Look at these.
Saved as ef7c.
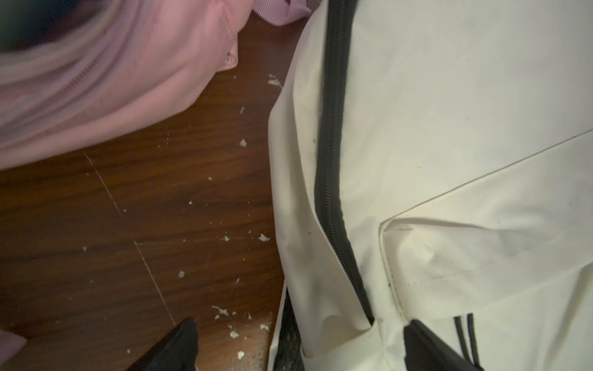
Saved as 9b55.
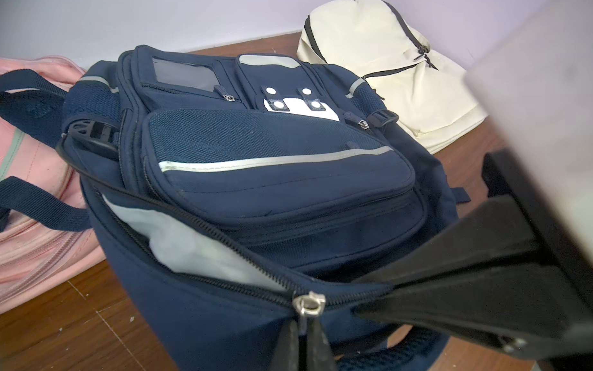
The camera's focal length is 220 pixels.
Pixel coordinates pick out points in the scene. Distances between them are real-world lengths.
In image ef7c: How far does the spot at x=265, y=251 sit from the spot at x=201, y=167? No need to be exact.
Approximately 72 millimetres.
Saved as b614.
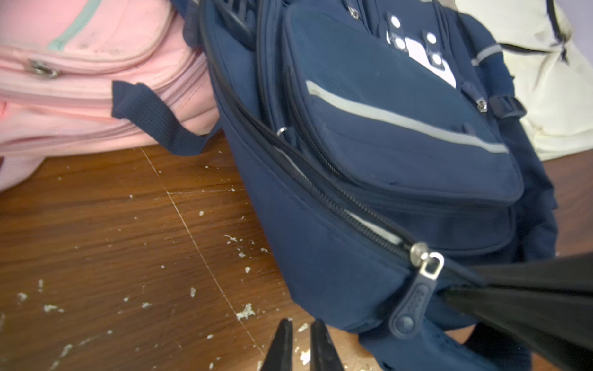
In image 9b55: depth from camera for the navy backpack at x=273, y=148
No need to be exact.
Approximately 171 millimetres.
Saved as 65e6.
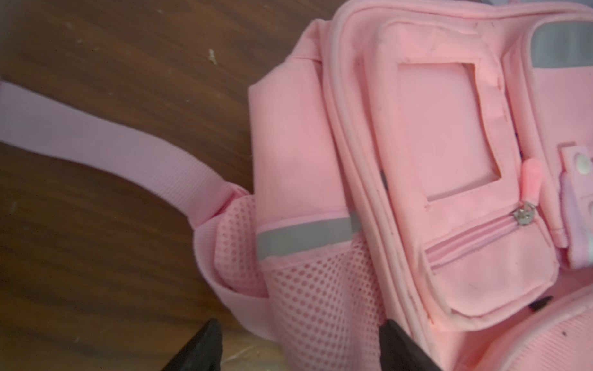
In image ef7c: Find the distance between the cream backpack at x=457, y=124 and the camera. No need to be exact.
Approximately 148 millimetres.
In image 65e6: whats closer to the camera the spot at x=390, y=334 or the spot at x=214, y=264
The spot at x=390, y=334.
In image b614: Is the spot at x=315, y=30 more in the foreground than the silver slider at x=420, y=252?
No.
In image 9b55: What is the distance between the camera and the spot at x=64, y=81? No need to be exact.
Approximately 254 millimetres.
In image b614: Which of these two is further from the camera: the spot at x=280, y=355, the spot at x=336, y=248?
The spot at x=336, y=248.
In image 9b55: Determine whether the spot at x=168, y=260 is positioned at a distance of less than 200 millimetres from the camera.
Yes.
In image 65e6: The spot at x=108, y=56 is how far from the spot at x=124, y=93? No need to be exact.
Approximately 20 millimetres.
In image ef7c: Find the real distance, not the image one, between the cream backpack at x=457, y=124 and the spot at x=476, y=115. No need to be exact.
Approximately 17 millimetres.
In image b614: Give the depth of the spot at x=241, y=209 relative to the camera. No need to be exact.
Approximately 196 millimetres.
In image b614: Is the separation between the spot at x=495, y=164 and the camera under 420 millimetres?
Yes.
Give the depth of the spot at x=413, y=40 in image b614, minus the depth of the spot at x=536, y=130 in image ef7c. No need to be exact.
97 millimetres.
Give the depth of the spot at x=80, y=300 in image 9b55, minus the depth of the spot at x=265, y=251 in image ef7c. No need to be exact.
48 millimetres.
